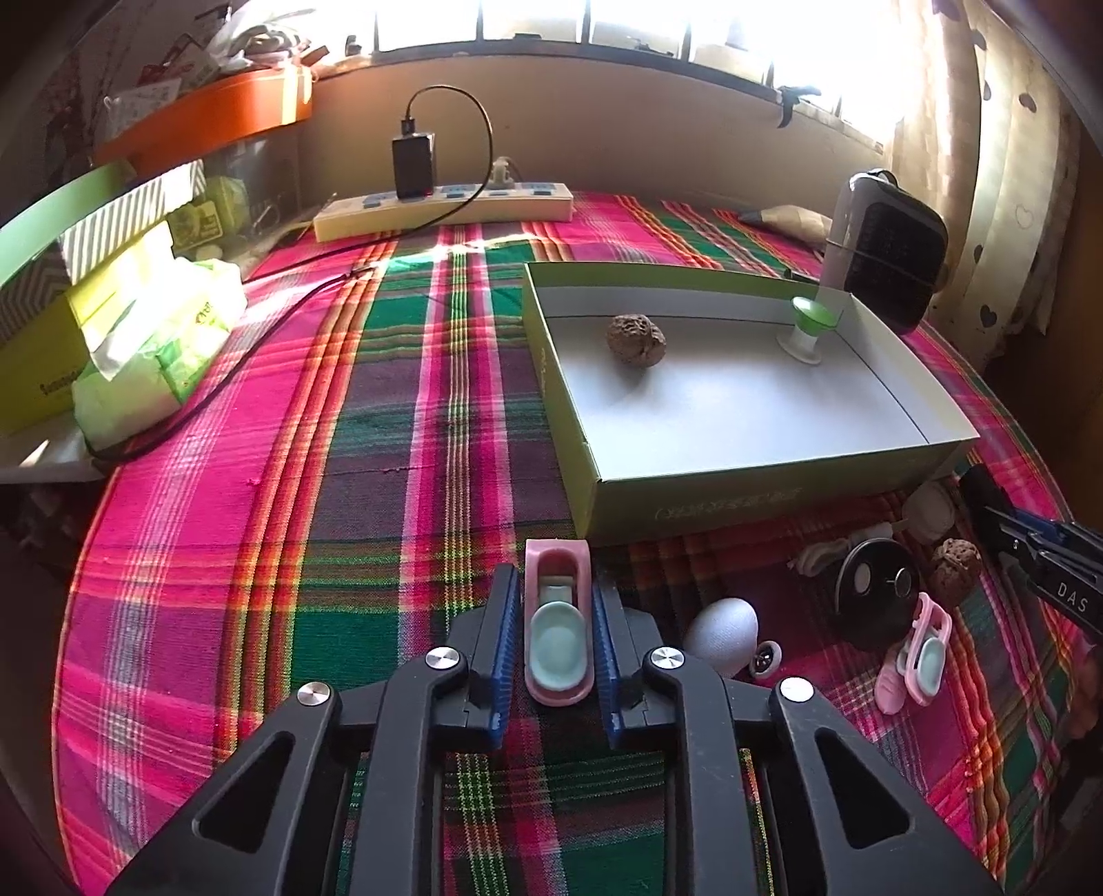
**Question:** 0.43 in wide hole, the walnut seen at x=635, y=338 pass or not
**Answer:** No.

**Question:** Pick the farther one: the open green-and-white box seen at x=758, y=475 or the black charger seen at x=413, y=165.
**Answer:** The black charger.

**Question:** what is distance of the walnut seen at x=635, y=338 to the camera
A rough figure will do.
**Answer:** About 7 in.

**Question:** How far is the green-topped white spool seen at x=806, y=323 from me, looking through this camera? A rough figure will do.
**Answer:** About 8 in.

